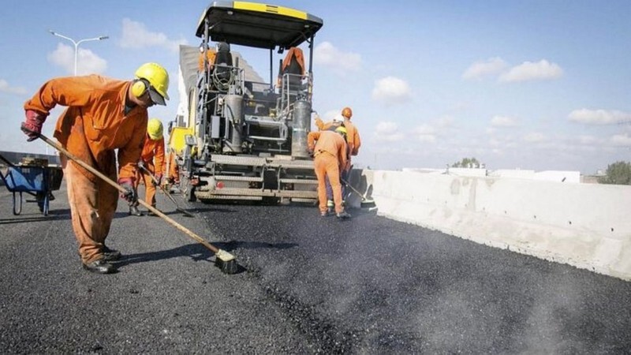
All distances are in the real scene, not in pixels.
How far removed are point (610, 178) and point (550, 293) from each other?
1457 centimetres

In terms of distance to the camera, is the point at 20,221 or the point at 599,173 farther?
the point at 599,173

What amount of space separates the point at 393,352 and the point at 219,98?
6401 mm

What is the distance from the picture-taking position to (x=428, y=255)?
414cm

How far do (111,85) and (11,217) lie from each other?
378 cm

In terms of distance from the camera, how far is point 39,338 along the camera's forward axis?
2.17m

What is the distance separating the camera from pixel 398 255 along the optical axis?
413cm

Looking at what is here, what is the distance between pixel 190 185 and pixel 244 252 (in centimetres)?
389

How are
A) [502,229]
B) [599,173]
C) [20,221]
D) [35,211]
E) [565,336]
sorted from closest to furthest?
[565,336]
[502,229]
[20,221]
[35,211]
[599,173]

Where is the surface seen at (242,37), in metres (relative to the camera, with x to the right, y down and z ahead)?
(-1.38, -2.65, 8.66)

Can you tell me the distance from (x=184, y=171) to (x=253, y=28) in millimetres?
2913

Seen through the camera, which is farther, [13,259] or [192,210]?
[192,210]

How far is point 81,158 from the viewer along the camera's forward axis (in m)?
3.64

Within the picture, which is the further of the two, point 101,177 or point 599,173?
point 599,173

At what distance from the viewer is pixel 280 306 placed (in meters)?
2.72

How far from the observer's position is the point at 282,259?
12.7 feet

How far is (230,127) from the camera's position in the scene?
25.0 ft

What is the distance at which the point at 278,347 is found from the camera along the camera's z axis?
2158 mm

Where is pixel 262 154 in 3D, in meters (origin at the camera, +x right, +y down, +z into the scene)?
(-0.93, -0.41, 8.02)

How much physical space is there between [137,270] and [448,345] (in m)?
2.37

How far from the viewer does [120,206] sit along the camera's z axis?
7598 millimetres

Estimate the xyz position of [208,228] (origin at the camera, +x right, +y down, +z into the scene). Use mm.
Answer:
(-1266, 603, 5418)

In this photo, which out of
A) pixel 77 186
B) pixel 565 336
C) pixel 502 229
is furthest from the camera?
pixel 502 229
